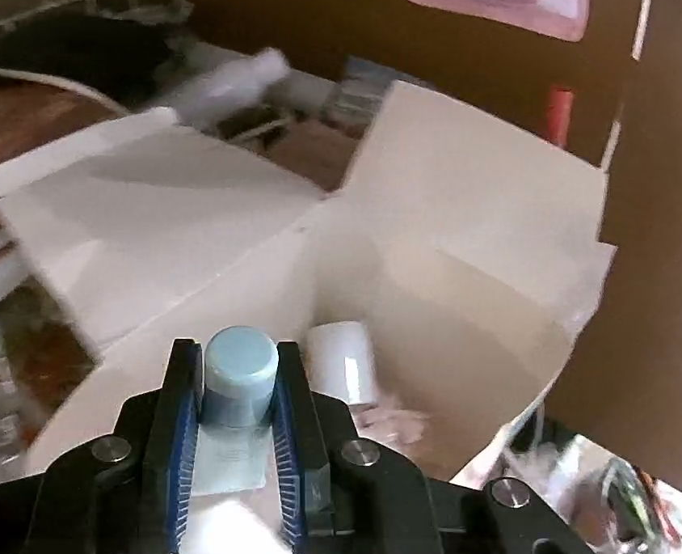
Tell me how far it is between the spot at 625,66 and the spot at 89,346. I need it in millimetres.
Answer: 464
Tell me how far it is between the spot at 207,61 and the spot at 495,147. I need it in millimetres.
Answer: 481
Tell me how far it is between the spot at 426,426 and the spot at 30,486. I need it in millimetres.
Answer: 276
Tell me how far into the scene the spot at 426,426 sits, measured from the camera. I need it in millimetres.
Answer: 314
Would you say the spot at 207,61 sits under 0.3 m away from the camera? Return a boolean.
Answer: false
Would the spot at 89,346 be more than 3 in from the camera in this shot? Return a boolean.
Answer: true
